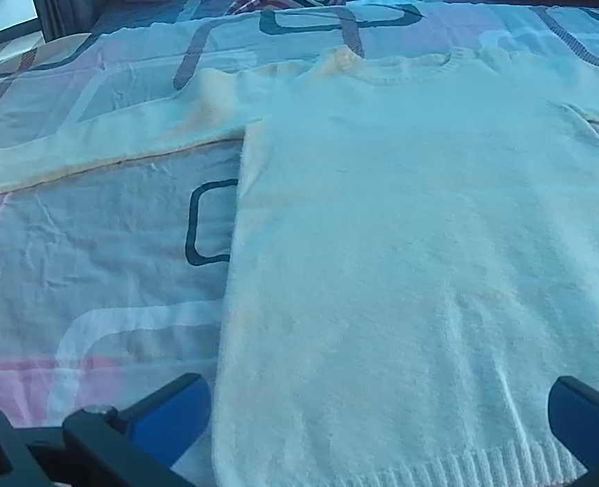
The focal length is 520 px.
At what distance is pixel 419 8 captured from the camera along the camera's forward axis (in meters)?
0.772

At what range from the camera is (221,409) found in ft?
1.031

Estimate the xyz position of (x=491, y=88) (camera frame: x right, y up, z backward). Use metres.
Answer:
(0.224, 0.186, -0.569)

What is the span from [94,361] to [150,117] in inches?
13.34

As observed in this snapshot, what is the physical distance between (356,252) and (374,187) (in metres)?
0.082

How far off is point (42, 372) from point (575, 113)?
581 millimetres

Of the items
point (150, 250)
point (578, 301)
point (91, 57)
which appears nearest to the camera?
point (578, 301)

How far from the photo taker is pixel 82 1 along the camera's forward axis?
2008mm

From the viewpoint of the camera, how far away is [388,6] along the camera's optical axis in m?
0.790

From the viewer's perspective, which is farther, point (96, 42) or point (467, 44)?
point (96, 42)

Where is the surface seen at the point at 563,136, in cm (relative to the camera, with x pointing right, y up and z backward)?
(27.2, 11.5, -48.5)

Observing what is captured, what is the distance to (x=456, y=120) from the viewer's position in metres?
0.524

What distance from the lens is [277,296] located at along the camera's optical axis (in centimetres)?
37.6

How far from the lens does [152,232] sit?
1.479ft

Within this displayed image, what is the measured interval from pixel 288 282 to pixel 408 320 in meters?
0.093

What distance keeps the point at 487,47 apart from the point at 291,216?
40.7 centimetres

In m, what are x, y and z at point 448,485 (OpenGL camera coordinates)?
(0.080, -0.137, -0.262)

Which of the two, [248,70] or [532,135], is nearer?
[532,135]

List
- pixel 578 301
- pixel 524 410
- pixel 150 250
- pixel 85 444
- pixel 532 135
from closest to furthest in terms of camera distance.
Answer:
pixel 85 444 < pixel 524 410 < pixel 578 301 < pixel 150 250 < pixel 532 135

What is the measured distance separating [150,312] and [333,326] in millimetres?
141

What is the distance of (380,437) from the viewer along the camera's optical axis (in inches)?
11.49

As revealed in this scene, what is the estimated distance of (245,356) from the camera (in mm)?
342
